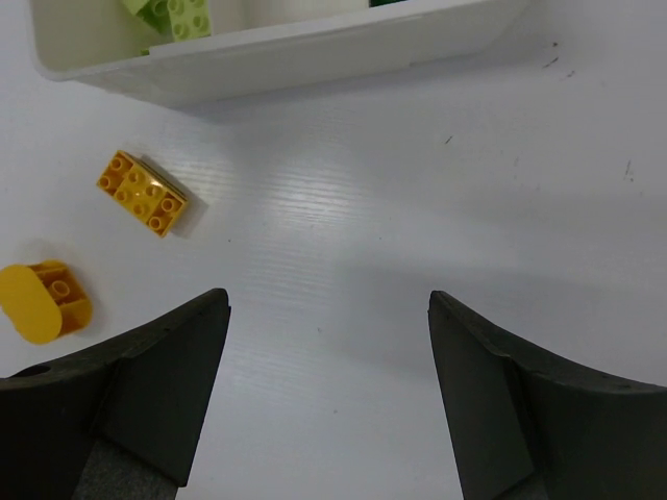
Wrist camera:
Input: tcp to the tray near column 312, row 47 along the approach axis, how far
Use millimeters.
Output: Depth-wise, along the approach, the tray near column 312, row 47 lies in front of the fingers by 135 millimeters.
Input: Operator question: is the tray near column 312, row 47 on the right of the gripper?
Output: Nope
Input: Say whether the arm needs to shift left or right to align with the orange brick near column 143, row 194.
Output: Compared with the jaws, the orange brick near column 143, row 194 is off to the left.
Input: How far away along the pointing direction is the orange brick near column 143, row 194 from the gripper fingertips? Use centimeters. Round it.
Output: Counting only the direction the gripper points, the orange brick near column 143, row 194 is ahead of the jaw tips by 13 centimeters.
